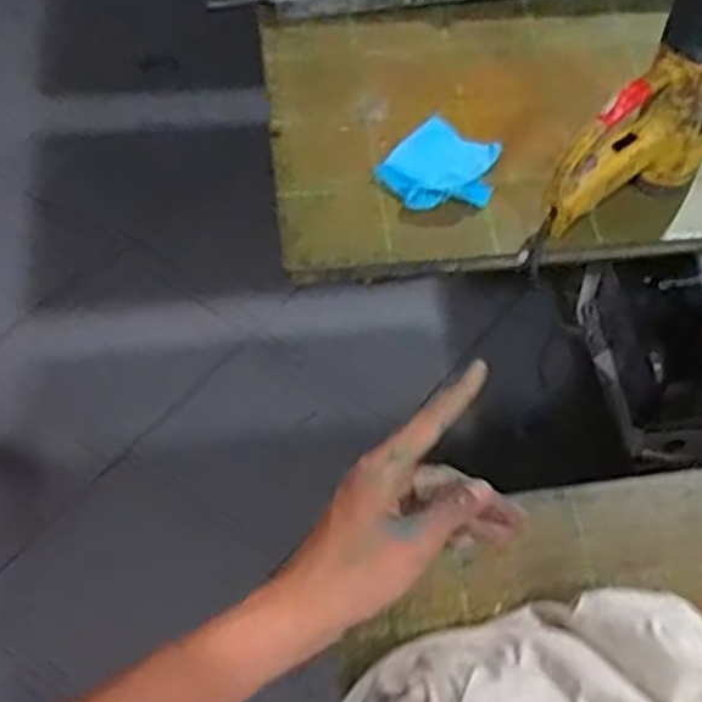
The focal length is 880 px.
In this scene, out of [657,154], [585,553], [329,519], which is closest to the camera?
[329,519]

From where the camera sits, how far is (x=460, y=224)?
2.840 feet

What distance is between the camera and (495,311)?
6.045 ft

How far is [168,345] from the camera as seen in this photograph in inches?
76.85

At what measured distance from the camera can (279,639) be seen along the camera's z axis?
16.31 inches

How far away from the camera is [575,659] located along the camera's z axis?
54.7cm

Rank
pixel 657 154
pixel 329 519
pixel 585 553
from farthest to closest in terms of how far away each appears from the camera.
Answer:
pixel 657 154 → pixel 585 553 → pixel 329 519

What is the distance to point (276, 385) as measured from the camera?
1.94 meters

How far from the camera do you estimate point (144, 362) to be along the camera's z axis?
6.414 ft

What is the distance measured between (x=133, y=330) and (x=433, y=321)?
626 mm

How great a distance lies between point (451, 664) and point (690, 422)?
2.761ft

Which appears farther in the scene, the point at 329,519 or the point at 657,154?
the point at 657,154

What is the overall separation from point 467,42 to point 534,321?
88.6cm

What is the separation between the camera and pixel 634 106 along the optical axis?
0.77 meters

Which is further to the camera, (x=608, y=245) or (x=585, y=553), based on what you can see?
(x=608, y=245)

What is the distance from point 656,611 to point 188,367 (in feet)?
4.89

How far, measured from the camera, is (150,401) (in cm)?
194.2

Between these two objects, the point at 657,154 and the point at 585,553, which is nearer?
the point at 585,553

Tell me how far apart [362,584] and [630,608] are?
0.792 feet

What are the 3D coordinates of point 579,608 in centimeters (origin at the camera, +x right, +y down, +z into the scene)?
(15.6, 17.6, 57.1)

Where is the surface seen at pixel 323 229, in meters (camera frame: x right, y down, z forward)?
(-0.020, -0.106, 0.857)

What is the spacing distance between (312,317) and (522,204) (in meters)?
1.08

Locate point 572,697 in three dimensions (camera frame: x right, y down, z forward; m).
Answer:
(0.143, 0.224, 0.532)
